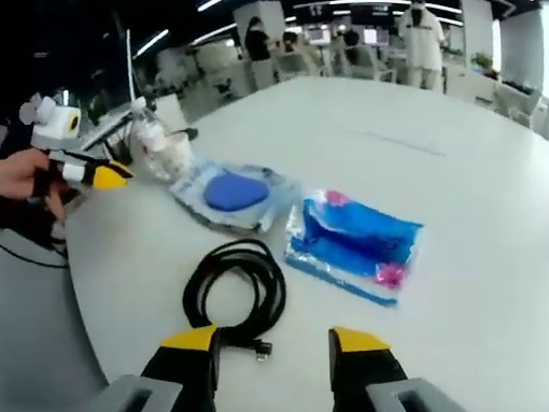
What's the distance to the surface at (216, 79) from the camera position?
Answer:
412.7 centimeters
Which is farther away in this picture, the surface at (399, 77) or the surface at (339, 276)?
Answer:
The surface at (399, 77)
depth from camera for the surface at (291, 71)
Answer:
248.6 centimeters
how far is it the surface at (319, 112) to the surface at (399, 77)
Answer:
253.3 centimeters
